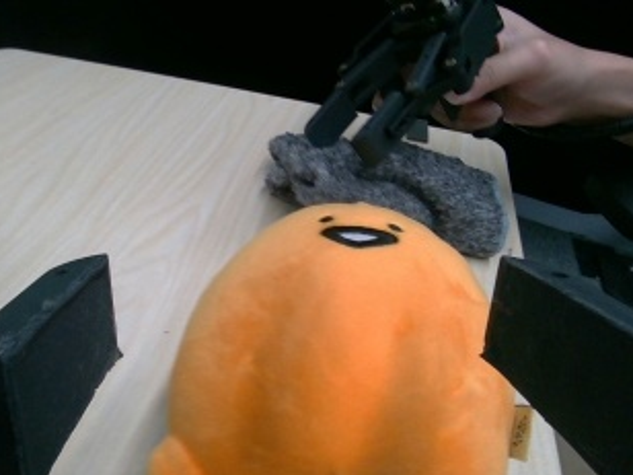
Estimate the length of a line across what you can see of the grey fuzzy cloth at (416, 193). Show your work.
True size ≈ 17.5 cm
Opposite edges: (270, 149), (506, 220)
Size in the image = √((506 - 270)² + (220 - 149)²) = 246 px
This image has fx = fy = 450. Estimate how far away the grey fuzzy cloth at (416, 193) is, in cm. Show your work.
Depth = focal length · true size / size in the image = 450 · 17.5 / 246 = 32.0 cm
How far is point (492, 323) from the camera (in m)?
0.10
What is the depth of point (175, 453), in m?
0.14
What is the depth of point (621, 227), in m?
0.30
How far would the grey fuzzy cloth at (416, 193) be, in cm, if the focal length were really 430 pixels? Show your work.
Depth = focal length · true size / size in the image = 430 · 17.5 / 246 = 30.6 cm
